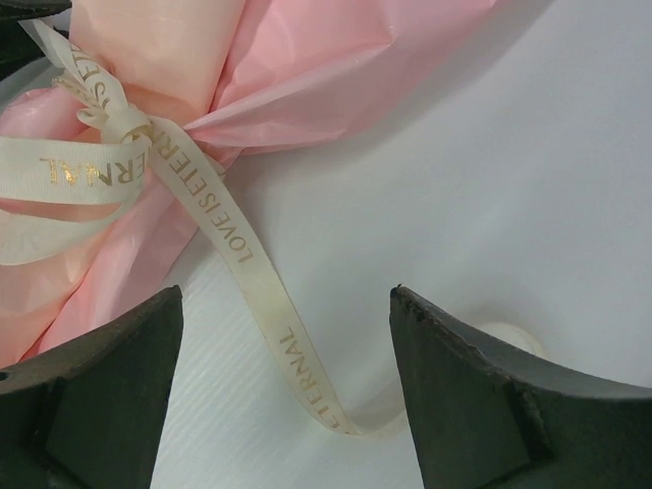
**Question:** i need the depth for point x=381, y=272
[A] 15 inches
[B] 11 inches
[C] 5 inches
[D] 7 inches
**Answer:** B

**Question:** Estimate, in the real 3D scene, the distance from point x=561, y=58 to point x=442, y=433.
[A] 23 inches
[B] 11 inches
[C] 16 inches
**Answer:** B

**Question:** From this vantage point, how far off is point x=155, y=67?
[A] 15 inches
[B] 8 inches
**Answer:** B

